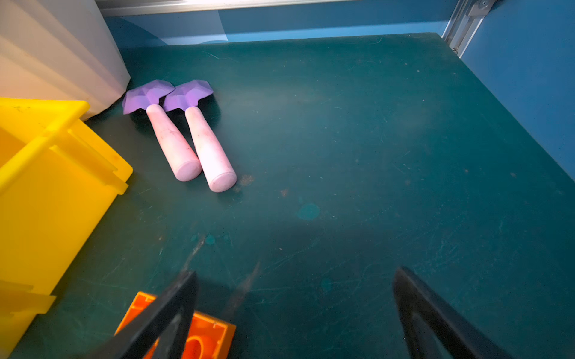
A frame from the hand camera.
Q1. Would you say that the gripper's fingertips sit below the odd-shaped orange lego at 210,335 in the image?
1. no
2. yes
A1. 1

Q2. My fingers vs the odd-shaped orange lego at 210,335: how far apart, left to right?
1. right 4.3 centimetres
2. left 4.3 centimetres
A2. 2

